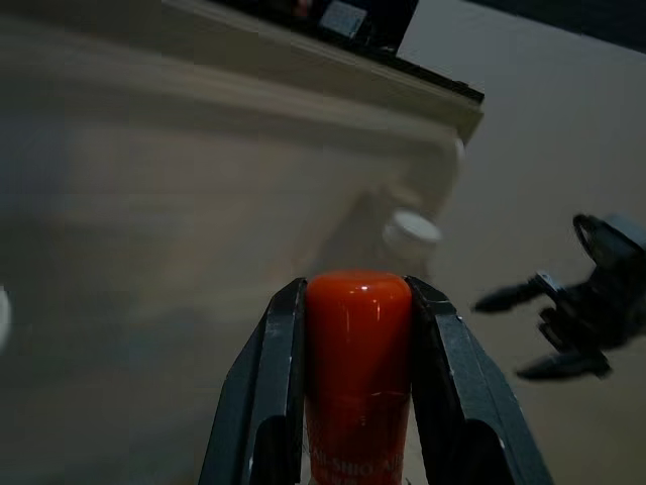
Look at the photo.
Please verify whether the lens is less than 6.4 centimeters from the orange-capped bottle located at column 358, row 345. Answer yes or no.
No

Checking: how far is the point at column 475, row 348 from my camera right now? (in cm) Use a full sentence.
The estimated depth of the point at column 475, row 348 from the camera is 7.5 centimeters.

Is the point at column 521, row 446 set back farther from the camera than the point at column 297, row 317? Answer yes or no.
No

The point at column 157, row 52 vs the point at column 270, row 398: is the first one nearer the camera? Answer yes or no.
No

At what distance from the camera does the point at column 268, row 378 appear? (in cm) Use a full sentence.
The estimated depth of the point at column 268, row 378 from the camera is 7.0 centimeters.

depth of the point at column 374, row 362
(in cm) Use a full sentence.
The distance between the lens and the point at column 374, row 362 is 8.6 centimeters.

